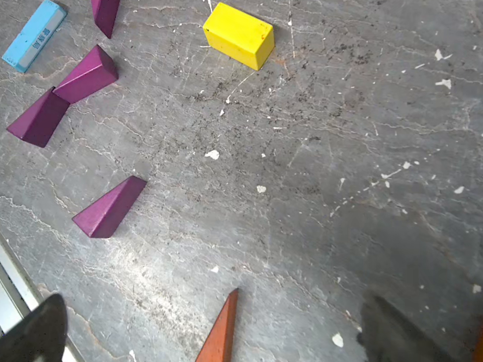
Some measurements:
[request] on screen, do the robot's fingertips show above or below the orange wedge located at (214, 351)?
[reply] above
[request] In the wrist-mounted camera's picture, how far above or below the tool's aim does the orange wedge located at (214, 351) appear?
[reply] down by 11.9 cm
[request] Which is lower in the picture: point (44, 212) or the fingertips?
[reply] the fingertips
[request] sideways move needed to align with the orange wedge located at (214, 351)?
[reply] left by 0.5 cm
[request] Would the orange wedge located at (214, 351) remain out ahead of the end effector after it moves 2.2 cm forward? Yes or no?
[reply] yes
